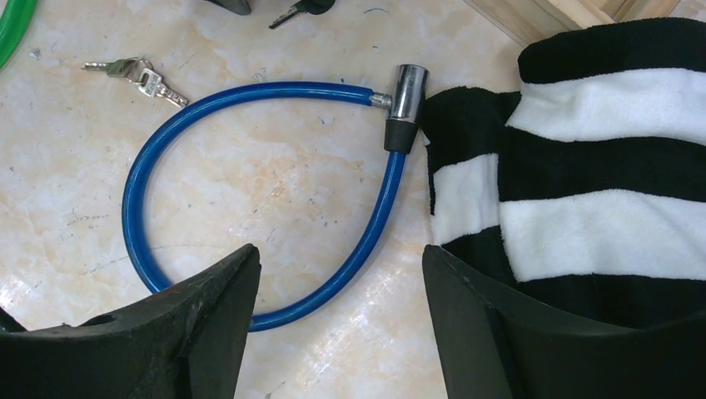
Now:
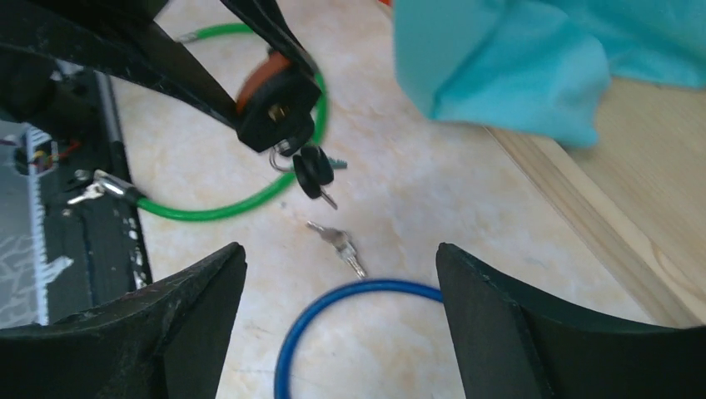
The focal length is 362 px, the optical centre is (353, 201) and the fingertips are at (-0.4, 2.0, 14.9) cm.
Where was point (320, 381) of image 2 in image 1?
[188, 240]
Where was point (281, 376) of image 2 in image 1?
[137, 254]
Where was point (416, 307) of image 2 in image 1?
[263, 114]
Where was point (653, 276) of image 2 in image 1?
out of view
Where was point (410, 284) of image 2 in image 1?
[244, 90]
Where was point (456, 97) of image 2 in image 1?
out of view
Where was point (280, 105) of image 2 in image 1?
out of view
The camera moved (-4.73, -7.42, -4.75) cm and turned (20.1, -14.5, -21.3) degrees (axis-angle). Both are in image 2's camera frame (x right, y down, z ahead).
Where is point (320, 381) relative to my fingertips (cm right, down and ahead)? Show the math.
Same point in image 1: (188, 240)
Lens distortion: small
Corrected for the turn = (188, 240) rotated by (-20.1, 14.5, 21.3) degrees = (254, 319)
Parallax in x = 254 − 320 = -66 px
Pixels from centre = 254 − 353 = -99 px
Depth = (focal length × move right − pixels from centre × move ahead) ÷ parallax = (362 × (-4.73) − (-99) × (-4.75)) ÷ (-66) = (-1712.26 − 470.25) ÷ (-66) = -2182.51 ÷ (-66) = 33.1 cm
Right of the camera ≈ -3.1 cm
Down from the camera ≈ 16.7 cm
Offset = (right, down, depth) − fingertips = (-3.1, 16.7, 33.1) − (-0.4, 2.0, 14.9) = (-2.7, 14.7, 18.2) cm
Would the fingertips close on that exact spot? no
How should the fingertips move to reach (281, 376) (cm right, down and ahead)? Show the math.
Same point in image 1: (137, 254)
Lens distortion: small
Corrected for the turn = (137, 254) rotated by (-20.1, 14.5, 21.3) degrees = (208, 312)
Parallax in x = 208 − 281 = -73 px
Pixels from centre = 208 − 353 = -145 px
Depth = (focal length × move right − pixels from centre × move ahead) ÷ parallax = (362 × (-4.73) − (-145) × (-4.75)) ÷ (-73) = (-1712.26 − 688.75) ÷ (-73) = -2401.01 ÷ (-73) = 32.9 cm
Right of the camera ≈ -6.6 cm
Down from the camera ≈ 16.1 cm
Offset = (right, down, depth) − fingertips = (-6.6, 16.1, 32.9) − (-0.4, 2.0, 14.9) = (-6.2, 14.1, 18.0) cm
Would the fingertips close on that exact spot? no
